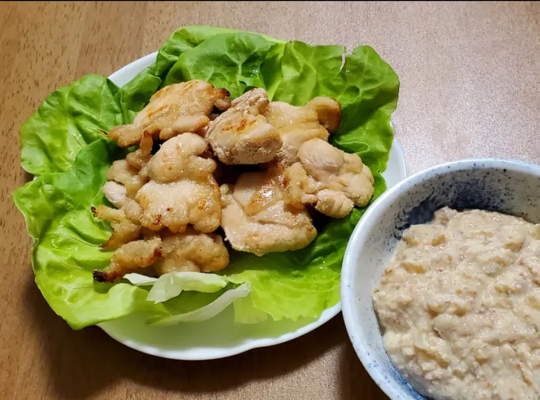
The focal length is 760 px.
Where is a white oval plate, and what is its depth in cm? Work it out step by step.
Position in the image: (219, 326)
Edge pixels: (183, 357), (395, 141)
Size in the image = sqrt((395 - 183)^2 + (357 - 141)^2) = 303 px
Real size ≈ 18.4 cm
Distance from the camera = focal length * real size / size in the image = 760 * 18.4 / 303 = 46.2 cm
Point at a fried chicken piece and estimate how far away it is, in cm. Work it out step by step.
Position in the image: (173, 112)
Edge pixels: (110, 137), (226, 90)
Size in the image = sqrt((226 - 110)^2 + (137 - 90)^2) = 125 px
Real size ≈ 8.3 cm
Distance from the camera = focal length * real size / size in the image = 760 * 8.3 / 125 = 50.5 cm
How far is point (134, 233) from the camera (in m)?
0.48
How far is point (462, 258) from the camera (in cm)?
40.3
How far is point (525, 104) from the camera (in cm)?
56.5
